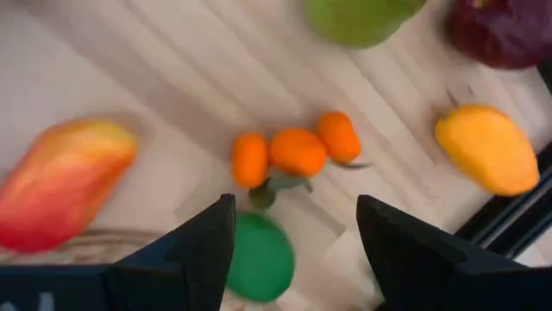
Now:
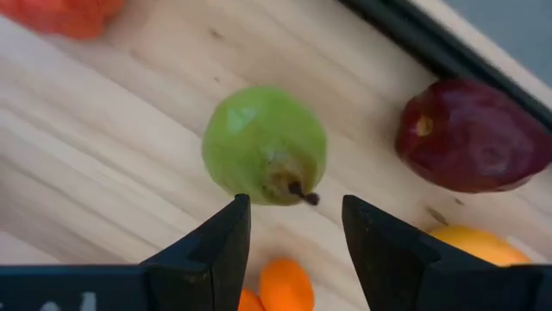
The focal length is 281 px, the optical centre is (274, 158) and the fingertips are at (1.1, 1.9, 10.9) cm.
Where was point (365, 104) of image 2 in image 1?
out of view
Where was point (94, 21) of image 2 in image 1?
out of view
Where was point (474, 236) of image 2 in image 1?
[483, 113]
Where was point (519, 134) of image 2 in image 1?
out of view
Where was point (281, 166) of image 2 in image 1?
out of view
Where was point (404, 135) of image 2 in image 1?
[459, 9]
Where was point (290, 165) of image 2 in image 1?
out of view
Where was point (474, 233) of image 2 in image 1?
[482, 112]
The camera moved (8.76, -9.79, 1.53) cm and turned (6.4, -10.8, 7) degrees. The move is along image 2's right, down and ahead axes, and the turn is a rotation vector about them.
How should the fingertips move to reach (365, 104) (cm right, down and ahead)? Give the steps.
Same point in image 1: out of view, so can't triangulate
Depth by eye ≈ 20.8 cm
Right of the camera = (x − centre x) × depth / focal length = (365 − 274) × 20.8 / 281 = 6.7 cm
Down from the camera = (y − centre y) × depth / focal length = (104 − 158) × 20.8 / 281 = -4.0 cm
From the fingertips = (right, down, depth) − fingertips = (6.7, -4.0, 20.8) − (1.1, 1.9, 10.9) = (5.6, -5.9, 9.9) cm
Would closing now pinch that exact spot? no
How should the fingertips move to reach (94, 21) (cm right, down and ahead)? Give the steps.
Same point in image 1: out of view, so can't triangulate
Depth by eye ≈ 16.2 cm
Right of the camera ≈ -10.5 cm
Down from the camera ≈ -8.0 cm
From the fingertips = (right, down, depth) − fingertips = (-10.5, -8.0, 16.2) − (1.1, 1.9, 10.9) = (-11.6, -9.9, 5.3) cm
Would closing now pinch that exact spot? no
